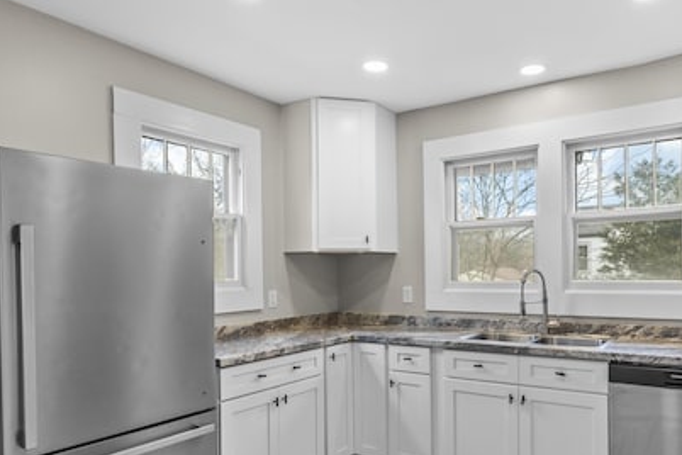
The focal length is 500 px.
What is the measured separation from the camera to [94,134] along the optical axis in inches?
106

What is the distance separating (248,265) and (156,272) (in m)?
1.27

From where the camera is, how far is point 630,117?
2.79 m

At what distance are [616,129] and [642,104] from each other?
0.18 m

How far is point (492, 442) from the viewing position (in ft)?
8.36

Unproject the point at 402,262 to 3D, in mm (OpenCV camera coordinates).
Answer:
(472, 266, 3709)

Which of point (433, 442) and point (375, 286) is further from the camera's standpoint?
point (375, 286)

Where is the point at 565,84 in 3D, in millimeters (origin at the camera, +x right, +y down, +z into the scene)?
(1395, -879, 3065)

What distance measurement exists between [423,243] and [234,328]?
142 centimetres

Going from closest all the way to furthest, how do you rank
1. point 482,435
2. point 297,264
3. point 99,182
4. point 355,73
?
point 99,182 → point 482,435 → point 355,73 → point 297,264

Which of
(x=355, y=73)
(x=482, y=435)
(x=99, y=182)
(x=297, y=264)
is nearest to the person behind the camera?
(x=99, y=182)

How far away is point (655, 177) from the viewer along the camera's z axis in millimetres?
2790

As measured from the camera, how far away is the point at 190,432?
2108mm

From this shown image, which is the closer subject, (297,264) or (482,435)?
(482,435)

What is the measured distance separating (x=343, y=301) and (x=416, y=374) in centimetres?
123

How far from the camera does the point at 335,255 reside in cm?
405

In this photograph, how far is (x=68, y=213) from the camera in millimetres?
1887

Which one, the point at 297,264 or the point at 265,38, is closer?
the point at 265,38

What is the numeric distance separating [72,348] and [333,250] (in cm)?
190

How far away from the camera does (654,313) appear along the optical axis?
8.54 feet

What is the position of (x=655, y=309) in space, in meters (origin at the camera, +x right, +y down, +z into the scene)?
(1.77, 0.46, 2.60)

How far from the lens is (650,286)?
106 inches

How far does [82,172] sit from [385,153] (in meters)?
2.18
